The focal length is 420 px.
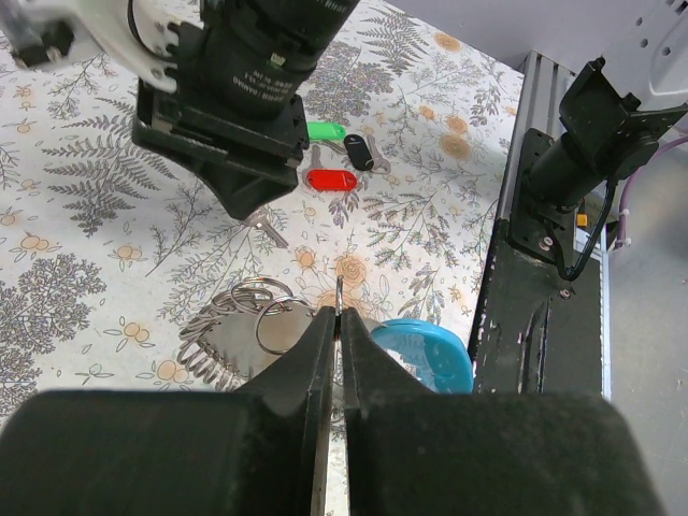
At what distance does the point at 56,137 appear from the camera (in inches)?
12.96

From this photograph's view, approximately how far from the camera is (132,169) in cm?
33.5

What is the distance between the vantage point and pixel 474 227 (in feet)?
1.357

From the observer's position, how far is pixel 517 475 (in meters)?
0.030

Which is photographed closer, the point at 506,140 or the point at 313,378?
the point at 313,378

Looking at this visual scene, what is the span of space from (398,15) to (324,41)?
457 mm

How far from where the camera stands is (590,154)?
37.0 cm

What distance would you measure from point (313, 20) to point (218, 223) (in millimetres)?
185

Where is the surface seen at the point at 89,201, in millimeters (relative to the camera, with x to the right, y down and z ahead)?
(-192, -46, 310)

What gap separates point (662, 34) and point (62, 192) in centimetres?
45.3

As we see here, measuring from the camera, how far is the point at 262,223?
344 mm

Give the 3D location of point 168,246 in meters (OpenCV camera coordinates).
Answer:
(-0.133, -0.012, 0.310)

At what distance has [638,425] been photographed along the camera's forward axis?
13.62 inches

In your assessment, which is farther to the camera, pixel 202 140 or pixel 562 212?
pixel 562 212

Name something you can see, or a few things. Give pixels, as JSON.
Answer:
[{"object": "keyring", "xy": [339, 294]}]

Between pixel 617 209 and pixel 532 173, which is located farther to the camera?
pixel 617 209

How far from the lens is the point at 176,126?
22.0 centimetres

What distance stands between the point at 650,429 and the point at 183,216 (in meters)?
0.424
